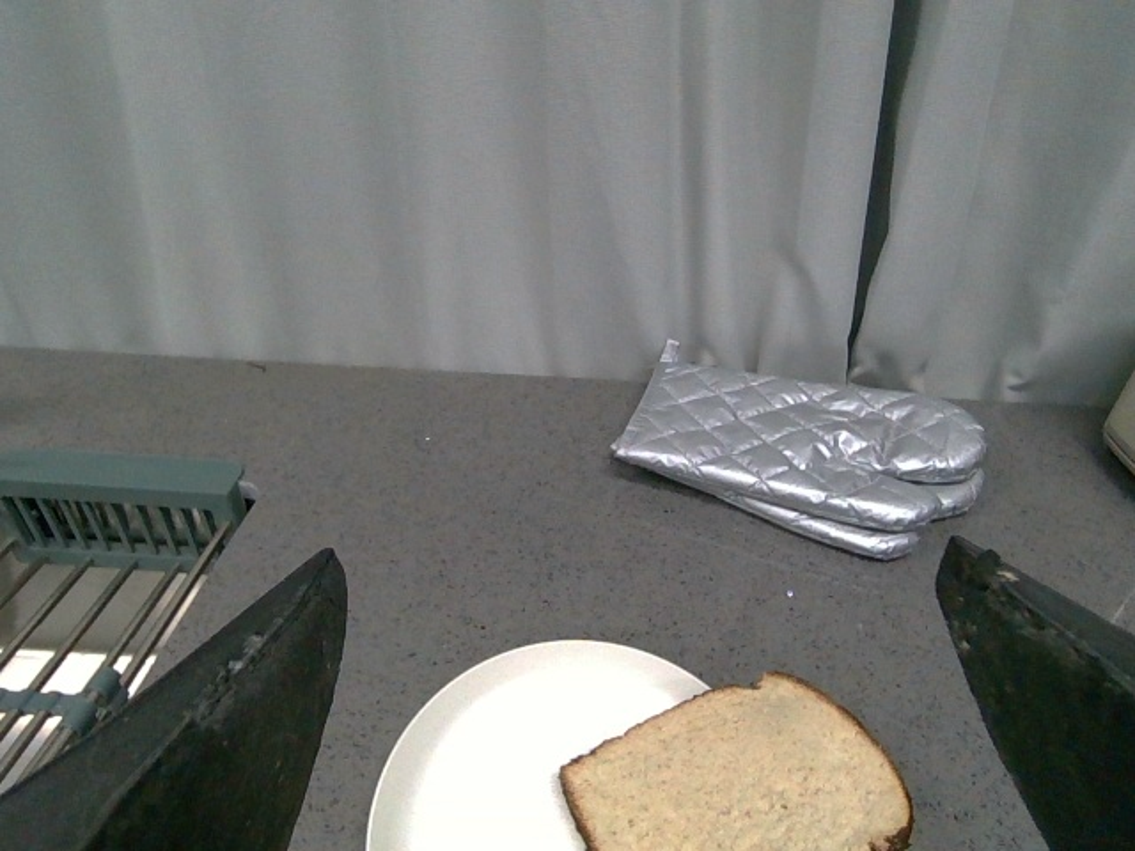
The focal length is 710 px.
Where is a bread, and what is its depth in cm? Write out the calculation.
Position in the image: (745, 780)
Endpoints: (573, 761), (891, 761)
Span in the image = 891 - 573 = 318 px
True span ~ 14.4 cm
Depth = focal length * true span / span in the image = 710 * 14.4 / 318 = 32.2 cm
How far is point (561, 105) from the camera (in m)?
0.530
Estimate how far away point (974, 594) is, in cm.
9.1
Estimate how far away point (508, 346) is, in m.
0.643
